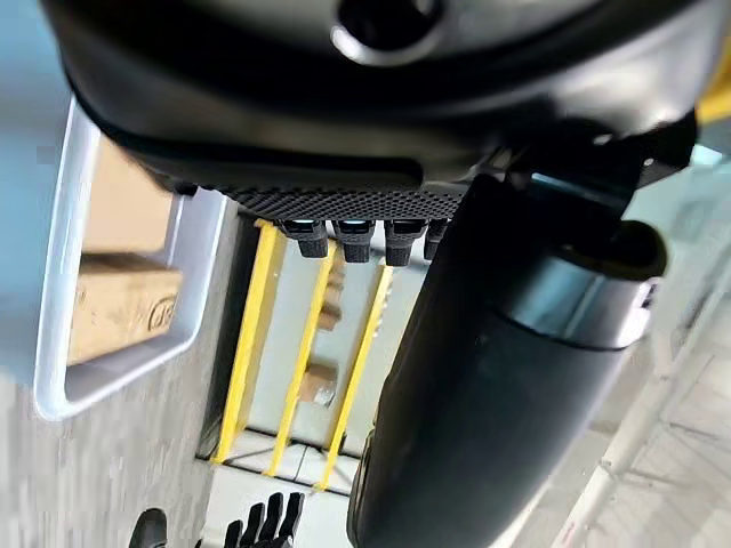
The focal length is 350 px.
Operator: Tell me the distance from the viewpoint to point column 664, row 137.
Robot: 1.9 in
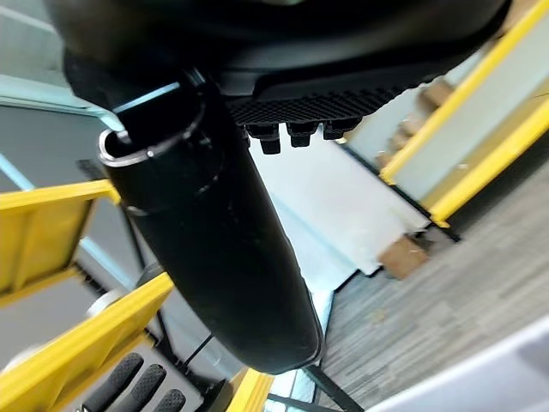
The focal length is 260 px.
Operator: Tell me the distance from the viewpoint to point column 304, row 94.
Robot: 2.4 in
